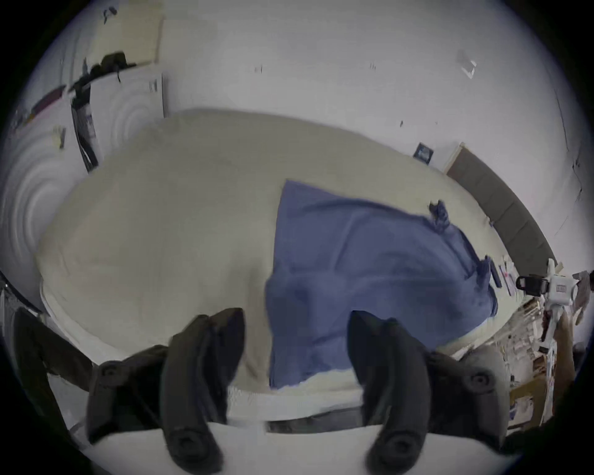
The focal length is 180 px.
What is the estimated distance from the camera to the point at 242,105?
859 mm

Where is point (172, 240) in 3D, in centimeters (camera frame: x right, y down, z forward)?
(-19.6, 0.3, 23.1)

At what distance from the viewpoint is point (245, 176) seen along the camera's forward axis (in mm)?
361

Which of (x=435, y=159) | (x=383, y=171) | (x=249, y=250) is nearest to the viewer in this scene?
(x=249, y=250)

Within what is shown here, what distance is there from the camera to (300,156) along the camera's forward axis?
0.482m

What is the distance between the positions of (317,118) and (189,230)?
1.062m

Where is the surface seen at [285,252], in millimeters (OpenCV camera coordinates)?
(-19, 21, 263)

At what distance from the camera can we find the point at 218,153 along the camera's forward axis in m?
0.409

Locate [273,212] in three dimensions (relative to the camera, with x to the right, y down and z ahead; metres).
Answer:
(-0.043, -0.045, 0.308)

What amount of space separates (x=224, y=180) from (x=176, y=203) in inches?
4.37

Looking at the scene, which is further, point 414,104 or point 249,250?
point 414,104

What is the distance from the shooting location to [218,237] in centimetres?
25.4

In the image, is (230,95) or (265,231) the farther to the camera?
(230,95)

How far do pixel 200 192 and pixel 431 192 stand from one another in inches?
32.91

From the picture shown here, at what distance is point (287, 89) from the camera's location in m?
0.798

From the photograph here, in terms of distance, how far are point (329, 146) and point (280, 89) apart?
0.603 meters

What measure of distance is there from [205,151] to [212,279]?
0.376 meters

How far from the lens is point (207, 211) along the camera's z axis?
0.280 m

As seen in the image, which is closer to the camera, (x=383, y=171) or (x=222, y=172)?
(x=222, y=172)

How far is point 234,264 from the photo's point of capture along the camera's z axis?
0.235m

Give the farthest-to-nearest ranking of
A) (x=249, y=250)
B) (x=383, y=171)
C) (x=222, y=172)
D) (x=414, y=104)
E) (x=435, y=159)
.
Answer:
(x=435, y=159) → (x=414, y=104) → (x=383, y=171) → (x=222, y=172) → (x=249, y=250)

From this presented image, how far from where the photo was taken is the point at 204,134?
0.482 meters

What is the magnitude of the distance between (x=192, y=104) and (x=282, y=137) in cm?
85.1
